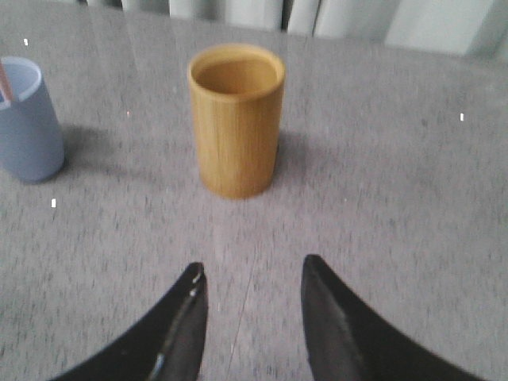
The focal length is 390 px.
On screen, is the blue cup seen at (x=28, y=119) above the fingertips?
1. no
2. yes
2
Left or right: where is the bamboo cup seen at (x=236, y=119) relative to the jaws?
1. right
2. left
2
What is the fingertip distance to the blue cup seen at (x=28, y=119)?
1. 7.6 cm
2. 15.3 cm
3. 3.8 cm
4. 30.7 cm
4
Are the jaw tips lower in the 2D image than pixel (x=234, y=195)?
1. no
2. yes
2
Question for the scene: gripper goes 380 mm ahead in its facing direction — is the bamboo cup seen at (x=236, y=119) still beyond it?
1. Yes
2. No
2
